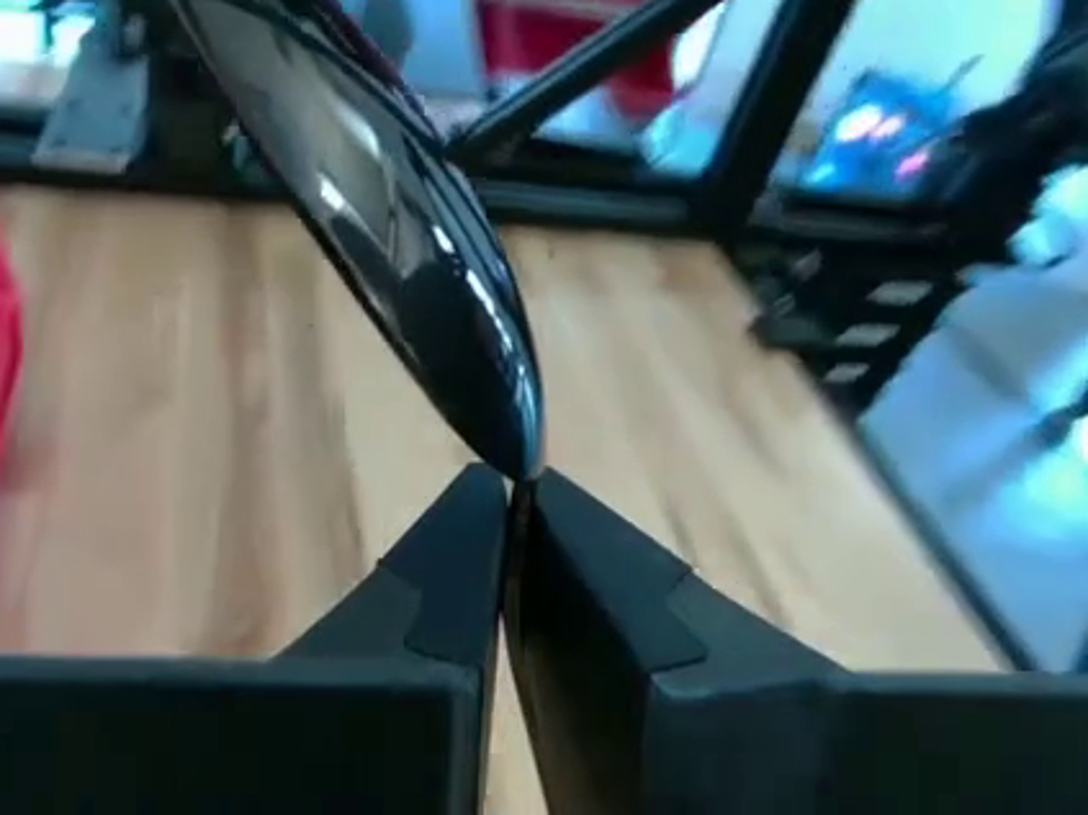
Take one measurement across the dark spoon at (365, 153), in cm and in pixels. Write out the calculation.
Real size ≈ 1.8 cm
Edge pixels: (294, 201), (422, 116)
Size in pixels = √((422 - 294)² + (201 - 116)²) = 154 px
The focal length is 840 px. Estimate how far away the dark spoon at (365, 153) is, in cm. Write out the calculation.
Depth = focal length × real size / size in pixels = 840 × 1.8 / 154 = 9.8 cm
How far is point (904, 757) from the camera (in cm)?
3.5
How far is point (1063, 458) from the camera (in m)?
1.800
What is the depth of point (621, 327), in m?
0.493
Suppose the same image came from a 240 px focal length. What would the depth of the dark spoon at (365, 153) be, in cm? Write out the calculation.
Depth = focal length × real size / size in pixels = 240 × 1.8 / 154 = 2.8 cm
